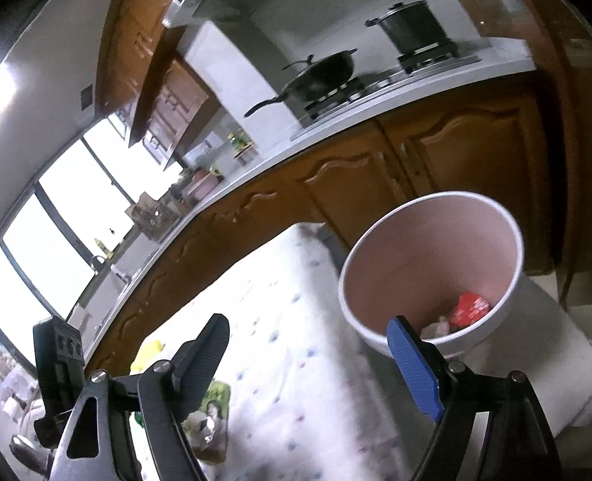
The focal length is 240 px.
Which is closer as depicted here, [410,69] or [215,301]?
[215,301]

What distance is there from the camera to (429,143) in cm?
54.4

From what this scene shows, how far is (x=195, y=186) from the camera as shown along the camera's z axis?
1946mm

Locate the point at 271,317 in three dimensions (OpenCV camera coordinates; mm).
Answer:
(-37, 113, 343)

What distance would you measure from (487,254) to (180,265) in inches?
63.40

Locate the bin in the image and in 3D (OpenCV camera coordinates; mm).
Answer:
(431, 265), at (202, 36, 321)

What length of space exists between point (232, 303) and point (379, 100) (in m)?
0.605

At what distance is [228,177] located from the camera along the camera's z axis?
5.435 ft

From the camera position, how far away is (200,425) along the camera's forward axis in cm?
23.9

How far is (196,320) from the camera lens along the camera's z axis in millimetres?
505

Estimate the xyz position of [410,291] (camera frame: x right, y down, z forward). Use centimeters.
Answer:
(17.5, 7.7, 33.4)

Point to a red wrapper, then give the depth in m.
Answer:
(469,307), 0.290 m

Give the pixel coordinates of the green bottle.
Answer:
(138, 418)

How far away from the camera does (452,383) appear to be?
0.059 meters

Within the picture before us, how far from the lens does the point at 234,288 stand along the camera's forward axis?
494mm

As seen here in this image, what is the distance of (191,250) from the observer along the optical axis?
1.541m

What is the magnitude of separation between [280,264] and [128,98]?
1.790 m

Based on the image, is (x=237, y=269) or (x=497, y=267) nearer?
(x=497, y=267)

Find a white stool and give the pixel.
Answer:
(553,348)

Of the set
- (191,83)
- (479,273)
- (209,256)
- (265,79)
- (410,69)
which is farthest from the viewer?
(209,256)

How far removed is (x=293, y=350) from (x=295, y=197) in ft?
2.551
